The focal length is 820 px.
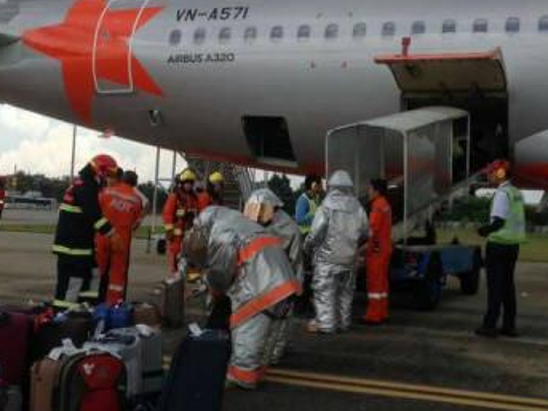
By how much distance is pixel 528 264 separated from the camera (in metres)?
18.4

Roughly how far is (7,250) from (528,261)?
1191cm

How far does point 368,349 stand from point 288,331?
982mm

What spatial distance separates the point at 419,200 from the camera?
11.4 metres

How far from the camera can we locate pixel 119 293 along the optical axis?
30.2 ft

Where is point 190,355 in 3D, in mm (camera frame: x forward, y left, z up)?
(4659, 471, -849)

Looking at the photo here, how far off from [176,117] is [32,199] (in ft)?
200

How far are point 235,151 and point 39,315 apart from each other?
29.3ft

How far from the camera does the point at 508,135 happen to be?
1261cm

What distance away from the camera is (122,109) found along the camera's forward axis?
14.5 metres

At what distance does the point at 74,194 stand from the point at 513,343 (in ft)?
15.3

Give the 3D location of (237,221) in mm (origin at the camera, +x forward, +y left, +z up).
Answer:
(6298, 283, -122)

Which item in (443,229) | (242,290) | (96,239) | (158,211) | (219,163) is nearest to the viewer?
(242,290)

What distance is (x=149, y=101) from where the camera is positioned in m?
14.2

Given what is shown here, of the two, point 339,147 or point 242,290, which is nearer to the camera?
point 242,290

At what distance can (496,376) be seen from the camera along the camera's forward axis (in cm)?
687

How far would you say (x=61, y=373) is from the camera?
185 inches

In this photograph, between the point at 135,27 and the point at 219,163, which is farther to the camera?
the point at 219,163

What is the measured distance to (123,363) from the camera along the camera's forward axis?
485cm

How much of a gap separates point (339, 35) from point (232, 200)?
22.5 ft

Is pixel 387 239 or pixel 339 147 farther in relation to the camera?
pixel 339 147

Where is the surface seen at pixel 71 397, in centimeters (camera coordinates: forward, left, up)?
(463, 114, -108)

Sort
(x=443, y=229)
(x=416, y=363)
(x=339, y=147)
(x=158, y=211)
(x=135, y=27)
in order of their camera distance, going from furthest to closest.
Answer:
(x=158, y=211), (x=443, y=229), (x=135, y=27), (x=339, y=147), (x=416, y=363)
